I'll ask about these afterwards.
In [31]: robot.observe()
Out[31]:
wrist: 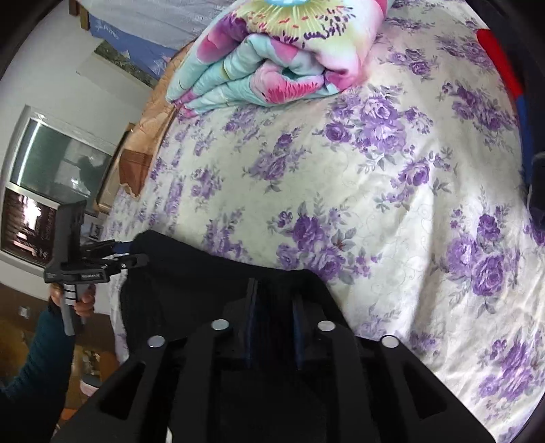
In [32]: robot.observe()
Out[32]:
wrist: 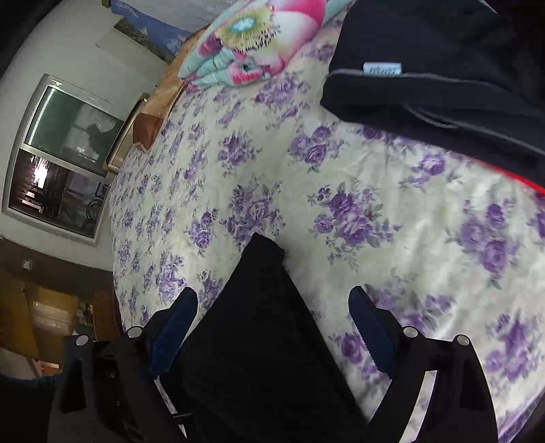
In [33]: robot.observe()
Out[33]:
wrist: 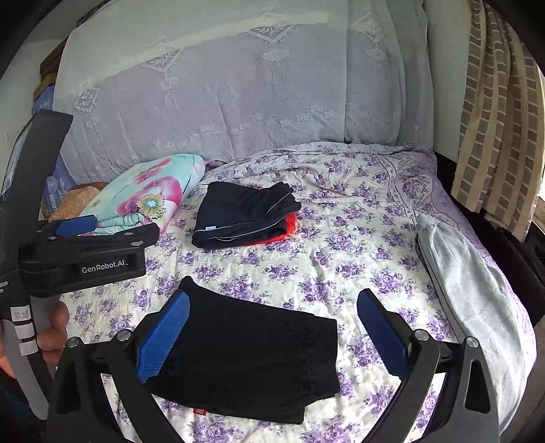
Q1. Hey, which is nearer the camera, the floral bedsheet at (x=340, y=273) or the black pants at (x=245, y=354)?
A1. the black pants

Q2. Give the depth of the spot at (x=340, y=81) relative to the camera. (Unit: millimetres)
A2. about 589 mm

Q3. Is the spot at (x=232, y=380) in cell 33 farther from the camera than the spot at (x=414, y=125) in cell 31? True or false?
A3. true

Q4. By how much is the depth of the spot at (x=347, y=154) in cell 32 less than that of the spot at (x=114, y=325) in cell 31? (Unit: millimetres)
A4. 206 mm

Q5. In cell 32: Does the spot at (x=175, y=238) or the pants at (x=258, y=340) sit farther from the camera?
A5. the spot at (x=175, y=238)

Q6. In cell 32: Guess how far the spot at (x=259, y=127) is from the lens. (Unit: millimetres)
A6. about 220 mm

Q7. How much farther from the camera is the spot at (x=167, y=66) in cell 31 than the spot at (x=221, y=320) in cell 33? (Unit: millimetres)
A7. 137 mm

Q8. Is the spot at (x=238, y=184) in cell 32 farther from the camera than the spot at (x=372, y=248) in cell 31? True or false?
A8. true

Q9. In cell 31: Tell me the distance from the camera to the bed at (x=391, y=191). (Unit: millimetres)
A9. about 104 mm

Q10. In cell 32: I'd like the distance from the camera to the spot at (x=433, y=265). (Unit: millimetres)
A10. about 99 mm

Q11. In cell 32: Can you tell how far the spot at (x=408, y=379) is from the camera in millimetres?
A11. about 44 mm

